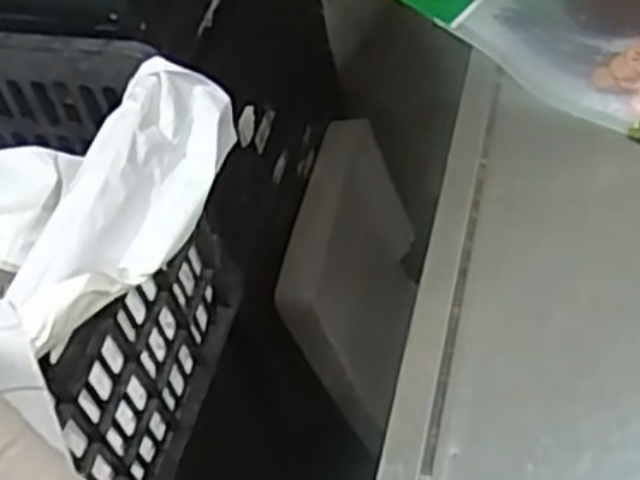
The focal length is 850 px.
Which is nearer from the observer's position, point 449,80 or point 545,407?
point 545,407

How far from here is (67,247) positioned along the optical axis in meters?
0.501

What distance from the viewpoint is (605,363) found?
1.488 ft

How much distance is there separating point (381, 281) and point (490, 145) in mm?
561

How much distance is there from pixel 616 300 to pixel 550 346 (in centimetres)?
5.0

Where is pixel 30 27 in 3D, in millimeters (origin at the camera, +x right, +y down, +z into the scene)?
(-205, -152, 625)

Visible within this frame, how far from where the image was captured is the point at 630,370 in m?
0.449

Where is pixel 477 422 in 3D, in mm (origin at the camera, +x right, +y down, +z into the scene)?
(82, 94, 443)

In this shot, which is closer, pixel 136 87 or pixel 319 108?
pixel 136 87

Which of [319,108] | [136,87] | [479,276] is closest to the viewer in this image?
[479,276]

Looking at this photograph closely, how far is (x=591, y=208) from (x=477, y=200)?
7.0 centimetres

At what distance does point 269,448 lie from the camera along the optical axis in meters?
0.952

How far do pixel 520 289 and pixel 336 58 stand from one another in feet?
2.247

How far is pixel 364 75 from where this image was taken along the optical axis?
1.109 metres

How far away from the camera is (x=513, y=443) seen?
17.19 inches

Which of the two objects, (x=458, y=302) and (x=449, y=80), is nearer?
(x=458, y=302)

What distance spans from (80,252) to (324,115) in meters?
0.624

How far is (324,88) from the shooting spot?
107.8cm

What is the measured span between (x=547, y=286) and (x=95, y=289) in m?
0.251

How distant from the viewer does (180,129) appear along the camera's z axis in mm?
568

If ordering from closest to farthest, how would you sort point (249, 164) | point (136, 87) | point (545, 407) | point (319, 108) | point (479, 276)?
point (545, 407) < point (479, 276) < point (136, 87) < point (249, 164) < point (319, 108)

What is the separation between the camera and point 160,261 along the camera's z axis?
20.15 inches

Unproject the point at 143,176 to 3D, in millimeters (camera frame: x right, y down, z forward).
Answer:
(-107, -40, 539)
